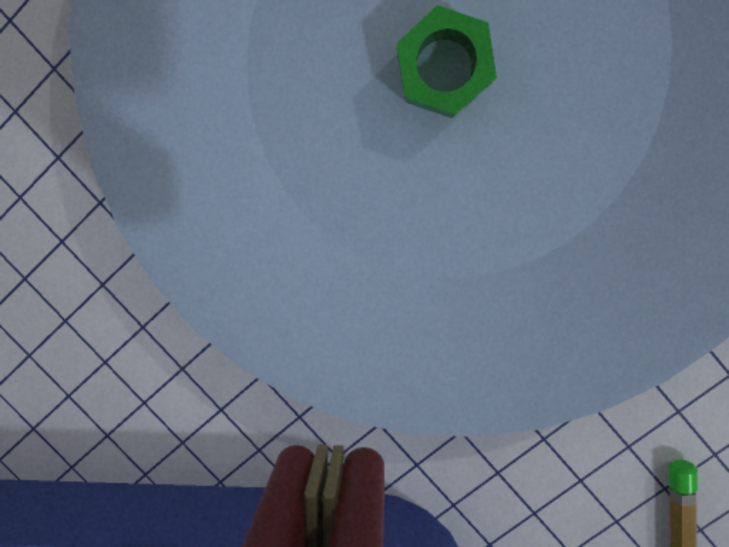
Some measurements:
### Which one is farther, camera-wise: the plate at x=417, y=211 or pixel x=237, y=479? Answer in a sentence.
Pixel x=237, y=479, it's more distant.

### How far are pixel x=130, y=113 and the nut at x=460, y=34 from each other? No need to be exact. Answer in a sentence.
They're about 10 centimetres apart.

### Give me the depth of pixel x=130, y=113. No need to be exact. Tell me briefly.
Depth: 17 centimetres.

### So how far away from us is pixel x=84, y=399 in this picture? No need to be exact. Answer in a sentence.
It's roughly 20 centimetres from the lens.

